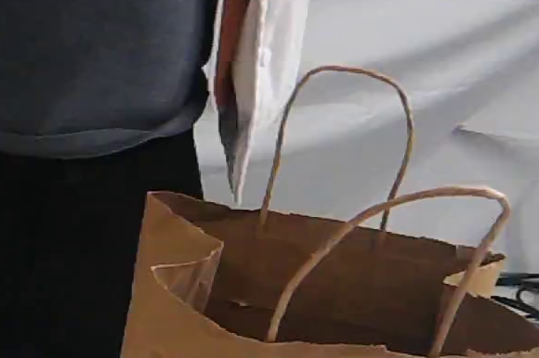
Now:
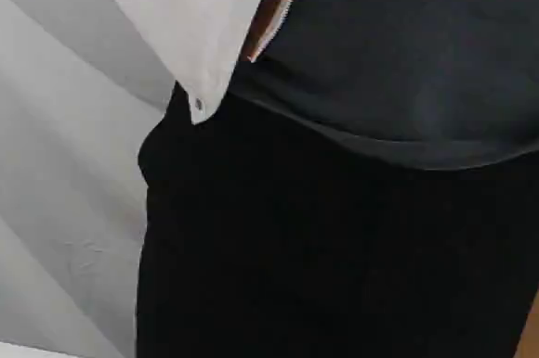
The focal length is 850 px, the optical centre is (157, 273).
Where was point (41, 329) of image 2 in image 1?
out of view
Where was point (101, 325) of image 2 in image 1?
out of view
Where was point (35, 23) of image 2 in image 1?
out of view
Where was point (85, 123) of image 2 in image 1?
out of view
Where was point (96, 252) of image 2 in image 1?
out of view
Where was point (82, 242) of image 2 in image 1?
out of view
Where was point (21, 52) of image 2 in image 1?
out of view
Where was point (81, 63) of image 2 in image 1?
out of view
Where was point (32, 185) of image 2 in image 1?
out of view
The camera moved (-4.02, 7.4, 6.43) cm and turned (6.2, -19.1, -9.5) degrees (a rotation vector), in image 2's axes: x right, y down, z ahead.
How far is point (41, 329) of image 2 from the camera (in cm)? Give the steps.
In image 1: out of view, so can't triangulate
Depth ≈ 121.8 cm
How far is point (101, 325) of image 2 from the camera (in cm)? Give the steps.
In image 1: out of view, so can't triangulate
Depth ≈ 119.7 cm
